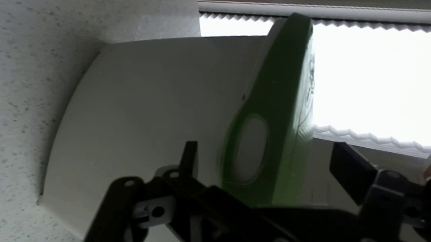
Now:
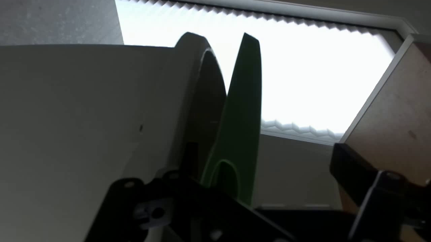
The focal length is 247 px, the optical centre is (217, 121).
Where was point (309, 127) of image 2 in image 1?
[391, 138]
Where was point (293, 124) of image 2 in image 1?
[370, 134]
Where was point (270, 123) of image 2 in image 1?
[343, 132]
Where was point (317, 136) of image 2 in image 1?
[401, 147]
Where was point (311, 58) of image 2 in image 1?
[391, 63]
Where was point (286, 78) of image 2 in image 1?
[361, 85]
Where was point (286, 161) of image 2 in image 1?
hidden
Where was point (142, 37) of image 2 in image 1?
hidden
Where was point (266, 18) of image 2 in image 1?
[336, 25]
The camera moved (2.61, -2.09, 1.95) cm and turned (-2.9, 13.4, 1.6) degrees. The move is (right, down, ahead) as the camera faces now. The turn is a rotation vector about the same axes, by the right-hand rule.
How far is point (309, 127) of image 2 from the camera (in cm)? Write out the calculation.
Same point in image 1: (391, 138)
Lens distortion: small
Corrected for the turn = (391, 138) rotated by (2.9, -13.4, -1.6) degrees = (316, 121)
Parallax in x = 316 - 309 = 7 px, too small to triangulate
Depth ≈ 78.2 cm
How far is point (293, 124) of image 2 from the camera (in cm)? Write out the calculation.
Same point in image 1: (370, 134)
Lens distortion: small
Corrected for the turn = (370, 134) rotated by (2.9, -13.4, -1.6) degrees = (299, 118)
Parallax in x = 299 - 293 = 6 px, too small to triangulate
Depth ≈ 78.4 cm
